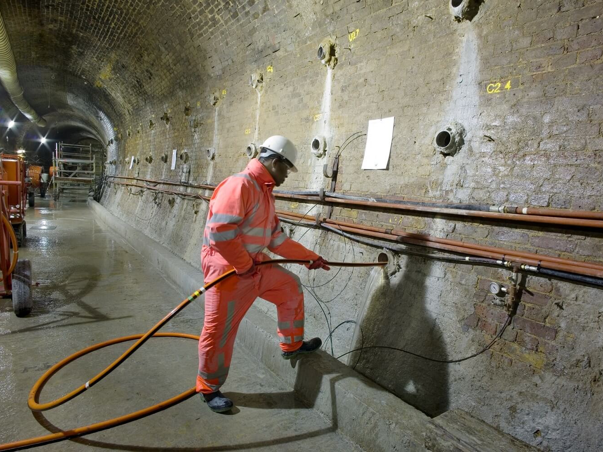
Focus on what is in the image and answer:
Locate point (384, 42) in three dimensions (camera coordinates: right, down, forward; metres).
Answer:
(0.92, -2.03, 3.78)

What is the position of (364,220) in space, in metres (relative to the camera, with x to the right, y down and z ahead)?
(0.73, -0.06, 3.94)

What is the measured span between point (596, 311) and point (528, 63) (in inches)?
75.4

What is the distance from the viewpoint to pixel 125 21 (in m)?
8.41

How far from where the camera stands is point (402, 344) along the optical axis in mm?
3244

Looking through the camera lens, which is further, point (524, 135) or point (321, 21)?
point (321, 21)

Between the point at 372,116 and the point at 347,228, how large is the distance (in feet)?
4.33

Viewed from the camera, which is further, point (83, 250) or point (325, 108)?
point (83, 250)

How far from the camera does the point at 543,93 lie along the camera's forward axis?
2.57 metres

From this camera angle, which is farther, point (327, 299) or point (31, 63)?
point (31, 63)

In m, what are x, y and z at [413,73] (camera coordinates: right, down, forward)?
(1.15, -1.56, 3.48)

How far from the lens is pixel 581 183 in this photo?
93.8 inches

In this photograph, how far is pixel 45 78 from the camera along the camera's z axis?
1478 centimetres

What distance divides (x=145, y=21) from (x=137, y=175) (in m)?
6.37

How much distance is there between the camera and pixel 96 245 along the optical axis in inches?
348

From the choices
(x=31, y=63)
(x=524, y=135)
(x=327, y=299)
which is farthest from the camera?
(x=31, y=63)

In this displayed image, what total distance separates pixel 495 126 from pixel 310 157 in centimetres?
246

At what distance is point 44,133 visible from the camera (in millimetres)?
27756

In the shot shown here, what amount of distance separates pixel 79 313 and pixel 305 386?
3.30 meters

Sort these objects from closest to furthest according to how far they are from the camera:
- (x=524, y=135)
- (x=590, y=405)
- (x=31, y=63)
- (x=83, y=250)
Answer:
1. (x=590, y=405)
2. (x=524, y=135)
3. (x=83, y=250)
4. (x=31, y=63)

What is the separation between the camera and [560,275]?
7.79ft

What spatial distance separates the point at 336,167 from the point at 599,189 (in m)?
2.64

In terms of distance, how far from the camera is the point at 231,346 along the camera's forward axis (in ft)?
8.88
